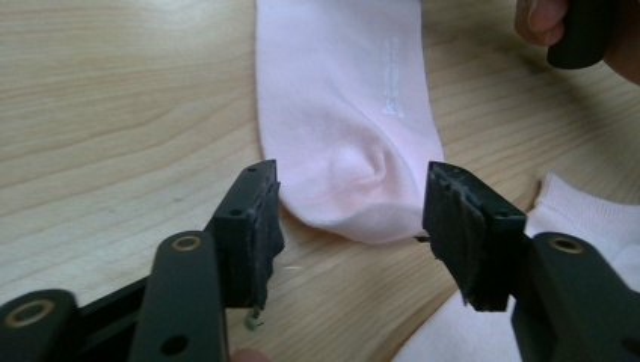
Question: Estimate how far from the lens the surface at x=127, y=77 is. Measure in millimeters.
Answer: Roughly 123 millimeters from the viewpoint.

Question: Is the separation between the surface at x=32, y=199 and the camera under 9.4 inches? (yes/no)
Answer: yes

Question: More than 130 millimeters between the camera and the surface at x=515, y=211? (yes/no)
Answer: no

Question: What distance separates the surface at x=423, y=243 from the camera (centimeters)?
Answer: I'd say 12.8 centimeters.

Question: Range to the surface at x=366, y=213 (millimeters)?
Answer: It's roughly 115 millimeters from the lens.

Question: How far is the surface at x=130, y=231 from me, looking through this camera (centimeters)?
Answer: 10.3 centimeters, roughly.

